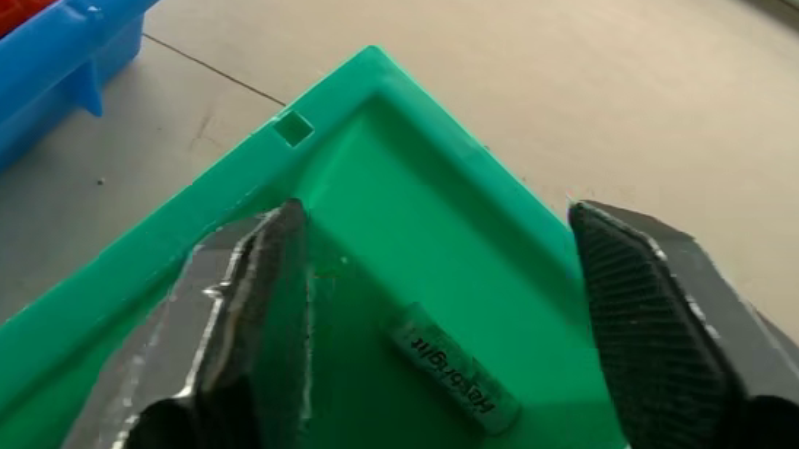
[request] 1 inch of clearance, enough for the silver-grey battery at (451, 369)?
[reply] Yes.
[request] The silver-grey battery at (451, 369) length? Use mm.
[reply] Approx. 44 millimeters.
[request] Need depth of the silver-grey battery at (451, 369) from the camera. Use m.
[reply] Approx. 0.17 meters.
